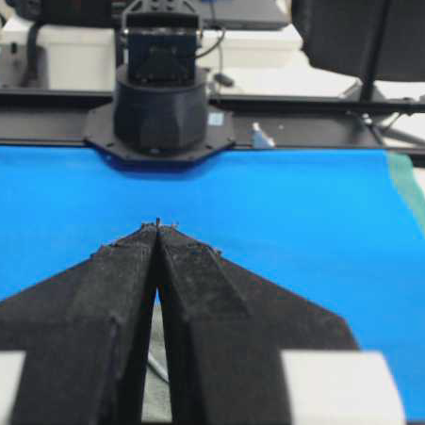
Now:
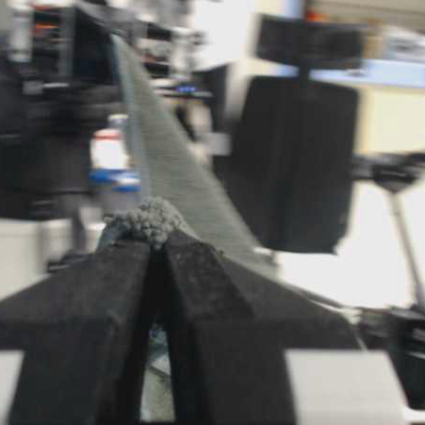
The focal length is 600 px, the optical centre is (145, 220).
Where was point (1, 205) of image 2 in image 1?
[68, 10]
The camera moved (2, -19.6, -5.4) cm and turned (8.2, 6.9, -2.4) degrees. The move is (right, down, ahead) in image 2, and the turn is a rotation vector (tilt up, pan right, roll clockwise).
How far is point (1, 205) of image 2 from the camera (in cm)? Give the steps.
Match in image 1: (68, 10)
Lens distortion: small
With the camera's turn undone = (68, 10) rotated by (-8.2, -6.9, 2.4) degrees = (5, 95)
Shift in y = 95 - 205 = -110 px
Pixels from centre = 95 - 220 = -125 px
Depth = (focal length * move down - pixels from centre * move ahead) / shift = (600 * (-19.6) - (-125) * (-5.4)) / (-110) = (-11760 - 675) / (-110) = -12435 / (-110) = 113.0 cm
